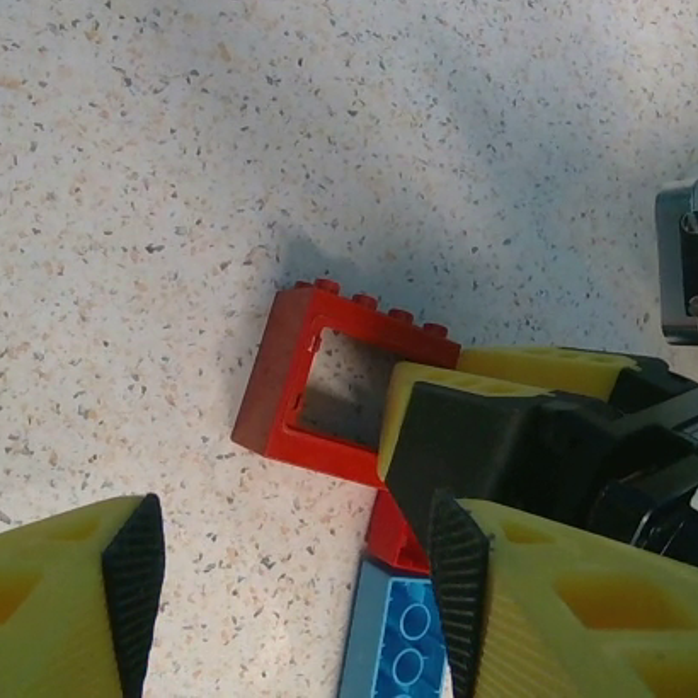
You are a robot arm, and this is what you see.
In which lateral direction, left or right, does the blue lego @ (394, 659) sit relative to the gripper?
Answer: right
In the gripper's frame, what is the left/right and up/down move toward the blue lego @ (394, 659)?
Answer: 3.5 centimeters to the right; 15.3 centimeters down
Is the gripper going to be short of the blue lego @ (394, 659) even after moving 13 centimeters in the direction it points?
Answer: no
